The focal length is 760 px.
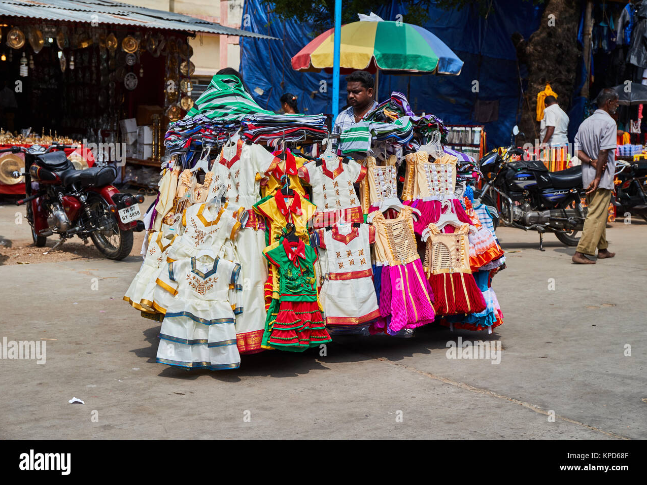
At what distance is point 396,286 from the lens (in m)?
5.23

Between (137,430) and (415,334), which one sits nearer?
(137,430)

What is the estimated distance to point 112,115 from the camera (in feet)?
59.4

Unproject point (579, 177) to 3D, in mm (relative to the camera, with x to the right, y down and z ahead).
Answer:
(3437, -868, 10155)

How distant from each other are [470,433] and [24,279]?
5376 mm

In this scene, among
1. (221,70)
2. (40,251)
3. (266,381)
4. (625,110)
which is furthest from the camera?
(625,110)

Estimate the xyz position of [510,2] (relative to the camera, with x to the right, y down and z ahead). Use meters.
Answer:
(4.15, -5.33, 16.80)

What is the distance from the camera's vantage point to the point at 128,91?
1820cm

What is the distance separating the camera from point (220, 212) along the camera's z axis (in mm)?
4840

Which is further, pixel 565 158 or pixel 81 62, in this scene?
pixel 81 62

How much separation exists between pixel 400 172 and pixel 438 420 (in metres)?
2.28

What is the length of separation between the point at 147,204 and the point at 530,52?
309 inches

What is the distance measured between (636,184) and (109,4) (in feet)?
39.6

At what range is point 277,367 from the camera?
504 cm

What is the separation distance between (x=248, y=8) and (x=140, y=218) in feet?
46.1

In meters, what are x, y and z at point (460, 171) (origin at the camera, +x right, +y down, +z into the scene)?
(1.05, -0.54, 5.78)

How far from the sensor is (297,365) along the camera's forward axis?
509 cm

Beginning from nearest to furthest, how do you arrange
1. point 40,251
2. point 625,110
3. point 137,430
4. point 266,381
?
point 137,430 < point 266,381 < point 40,251 < point 625,110

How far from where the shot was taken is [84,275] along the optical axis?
26.0ft

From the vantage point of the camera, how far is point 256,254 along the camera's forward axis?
486 centimetres

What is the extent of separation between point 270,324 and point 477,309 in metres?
1.58

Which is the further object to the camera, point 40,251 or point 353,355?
point 40,251

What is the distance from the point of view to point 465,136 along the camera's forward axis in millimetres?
13741
